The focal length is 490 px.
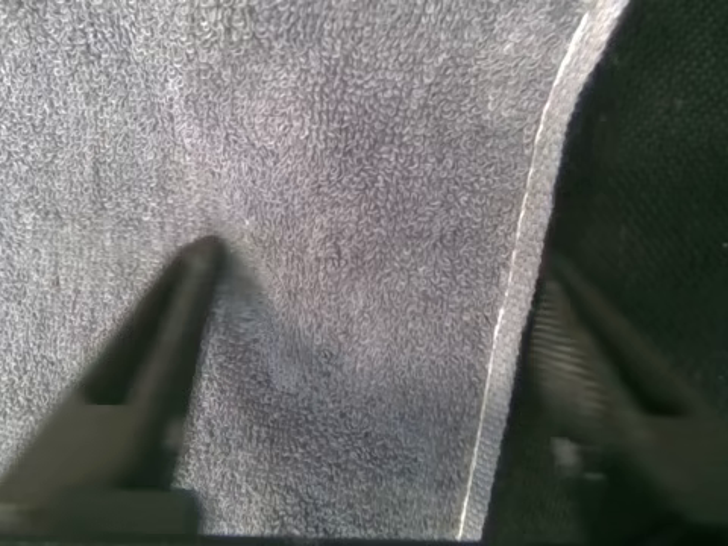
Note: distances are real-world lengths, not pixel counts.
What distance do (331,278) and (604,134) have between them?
0.232ft

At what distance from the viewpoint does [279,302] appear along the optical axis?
0.123 meters

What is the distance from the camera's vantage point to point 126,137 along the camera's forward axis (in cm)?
11.7

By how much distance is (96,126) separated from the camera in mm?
117

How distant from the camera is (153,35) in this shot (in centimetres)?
11.1

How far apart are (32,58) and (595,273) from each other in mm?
146

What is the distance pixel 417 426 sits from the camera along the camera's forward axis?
12.6cm

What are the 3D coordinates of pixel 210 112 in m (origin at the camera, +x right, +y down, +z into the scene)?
(-0.037, -0.038, 0.115)

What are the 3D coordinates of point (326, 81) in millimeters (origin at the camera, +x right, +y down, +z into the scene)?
(-9, -44, 113)

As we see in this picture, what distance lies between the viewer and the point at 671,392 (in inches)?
3.31

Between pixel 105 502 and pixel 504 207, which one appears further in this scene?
pixel 504 207

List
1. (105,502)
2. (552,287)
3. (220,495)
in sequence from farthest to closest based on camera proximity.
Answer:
(220,495) → (552,287) → (105,502)

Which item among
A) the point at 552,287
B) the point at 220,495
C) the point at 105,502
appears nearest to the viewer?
the point at 105,502

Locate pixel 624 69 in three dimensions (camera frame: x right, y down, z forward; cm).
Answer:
(5.7, -4.5, 11.4)

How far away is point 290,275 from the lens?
122 millimetres

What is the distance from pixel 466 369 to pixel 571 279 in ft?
0.105

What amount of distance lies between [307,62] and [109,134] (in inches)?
2.04

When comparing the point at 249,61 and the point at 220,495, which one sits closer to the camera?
the point at 249,61

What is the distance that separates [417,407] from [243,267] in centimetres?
5.6

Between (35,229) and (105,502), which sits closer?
(105,502)

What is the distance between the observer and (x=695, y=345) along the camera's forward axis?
122mm

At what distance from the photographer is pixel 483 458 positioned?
12.7 centimetres

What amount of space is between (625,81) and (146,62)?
10.9 centimetres
